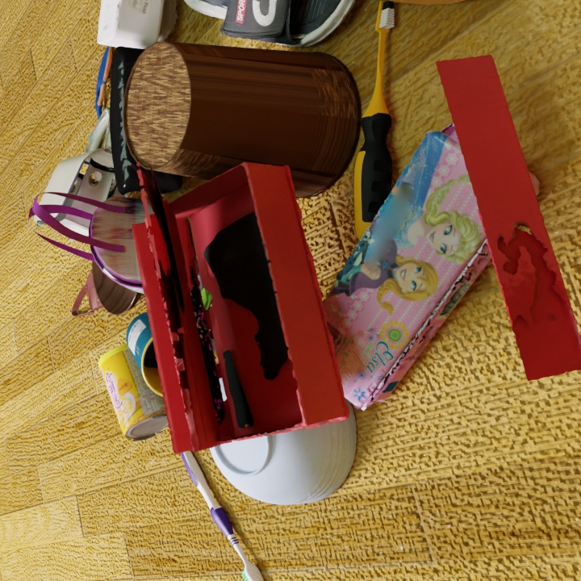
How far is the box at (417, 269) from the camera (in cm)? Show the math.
Opposite edges: (453, 126), (356, 407)
Real span ≈ 22.8 cm
Span in the image = √((453 − 356)² + (407 − 126)²) = 297 px
Focal length ≈ 740 px
Depth = focal length × real span ÷ span in the image = 740 × 22.8 ÷ 297 = 56.8 cm
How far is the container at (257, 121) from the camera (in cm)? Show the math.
Opposite edges: (123, 109), (358, 127)
Real span ≈ 20.2 cm
Span in the image = √((358 − 123)² + (127 − 109)²) = 236 px
Depth = focal length × real span ÷ span in the image = 740 × 20.2 ÷ 236 = 63.3 cm
